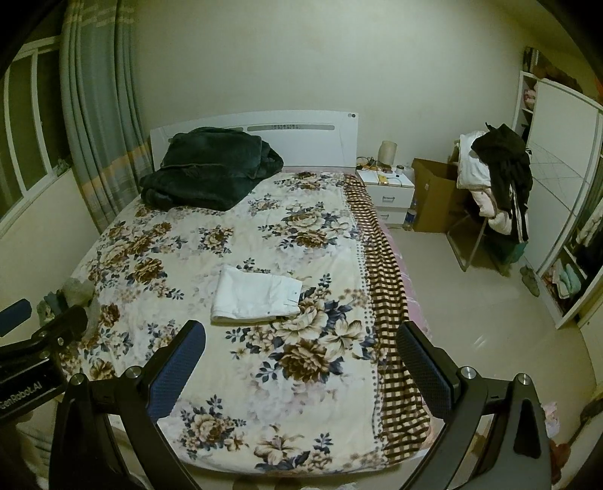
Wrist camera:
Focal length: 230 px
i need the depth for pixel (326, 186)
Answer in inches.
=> Approx. 55.4 in
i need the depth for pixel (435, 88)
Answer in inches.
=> Approx. 50.7 in
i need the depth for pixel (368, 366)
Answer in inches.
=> Approx. 23.3 in
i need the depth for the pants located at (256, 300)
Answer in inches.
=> Approx. 28.7 in
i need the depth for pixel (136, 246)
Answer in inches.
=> Approx. 37.8 in
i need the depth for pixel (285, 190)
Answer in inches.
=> Approx. 53.7 in
